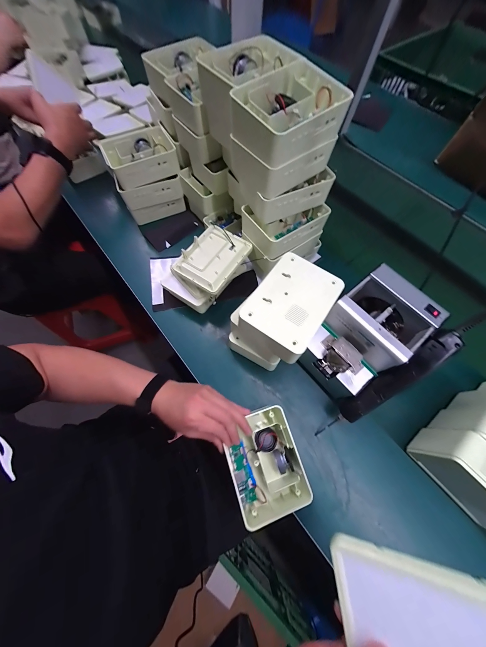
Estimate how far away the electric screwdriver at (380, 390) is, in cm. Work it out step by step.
Opposite edges: (315, 434), (460, 335)
True size parallel to the image plane ≈ 28.1 cm
Size in the image = √((460 − 315)² + (434 − 335)²) = 176 px
Focal length ≈ 220 px
Depth = focal length × true size ÷ size in the image = 220 × 28.1 ÷ 176 = 35.1 cm
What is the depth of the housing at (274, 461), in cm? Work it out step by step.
Opposite edges: (246, 415), (283, 517)
True size parallel to the image plane ≈ 17.3 cm
Size in the image = √((283 − 246)² + (517 − 415)²) = 109 px
Depth = focal length × true size ÷ size in the image = 220 × 17.3 ÷ 109 = 34.9 cm
